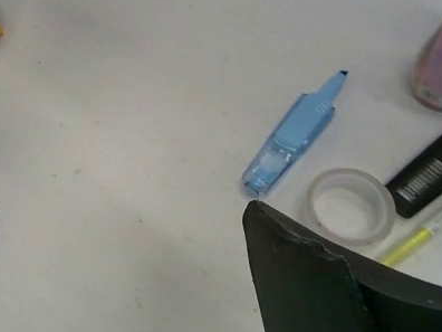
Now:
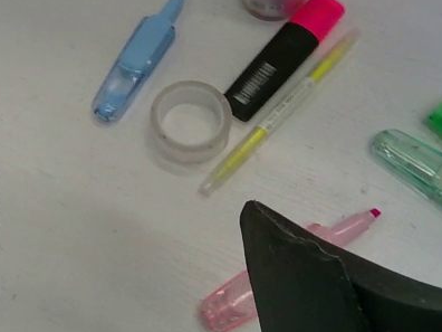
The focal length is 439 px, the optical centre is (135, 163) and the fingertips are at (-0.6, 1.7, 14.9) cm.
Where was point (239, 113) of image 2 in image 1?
[401, 209]
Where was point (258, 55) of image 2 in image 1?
[427, 149]
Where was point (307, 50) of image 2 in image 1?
out of view
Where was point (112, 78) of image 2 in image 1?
[264, 153]
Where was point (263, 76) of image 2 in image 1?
[433, 174]
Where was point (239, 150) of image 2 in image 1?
[398, 249]
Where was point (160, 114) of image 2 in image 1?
[315, 199]
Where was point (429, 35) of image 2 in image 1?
out of view
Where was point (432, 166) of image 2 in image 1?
out of view
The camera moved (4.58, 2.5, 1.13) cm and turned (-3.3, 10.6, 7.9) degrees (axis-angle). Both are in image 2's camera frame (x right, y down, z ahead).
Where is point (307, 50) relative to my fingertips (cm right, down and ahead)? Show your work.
Match in image 1: out of view, so can't triangulate
Depth by eye: about 28.4 cm
Right of the camera = (x - centre x) * depth / focal length = (307 - 135) * 28.4 / 439 = 11.1 cm
Down from the camera = (y - centre y) * depth / focal length = (50 - 163) * 28.4 / 439 = -7.3 cm
Offset = (right, down, depth) - fingertips = (11.1, -7.3, 28.4) - (-0.6, 1.7, 14.9) = (11.7, -9.0, 13.5) cm
If I closed now, would that point be between the fingertips? no
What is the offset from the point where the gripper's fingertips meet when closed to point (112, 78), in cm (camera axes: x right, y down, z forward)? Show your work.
Match in image 1: (264, 153)
Lens distortion: small
With the camera's turn undone = (264, 153) rotated by (3.3, -10.6, -7.9) degrees = (176, 117)
Parallax in x = 176 - 112 = 64 px
Pixels from centre = 176 - 135 = 41 px
Depth = (focal length * move right - pixels from centre * move ahead) / parallax = (439 * 4.58 - 41 * 1.13) / 64 = (2010.62 - 46.33) / 64 = 1964.29 / 64 = 30.7 cm
Right of the camera = (x - centre x) * depth / focal length = (112 - 135) * 30.7 / 439 = -1.6 cm
Down from the camera = (y - centre y) * depth / focal length = (78 - 163) * 30.7 / 439 = -5.9 cm
Offset = (right, down, depth) - fingertips = (-1.6, -5.9, 30.7) - (-0.6, 1.7, 14.9) = (-1.0, -7.6, 15.8) cm
If I closed now, would that point be between the fingertips? no
